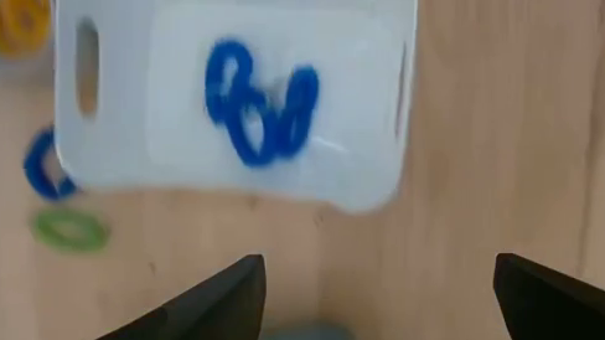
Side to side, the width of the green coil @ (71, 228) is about 32 mm.
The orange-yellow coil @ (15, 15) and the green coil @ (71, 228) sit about 162 mm from each other.
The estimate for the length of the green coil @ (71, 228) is 61 mm.
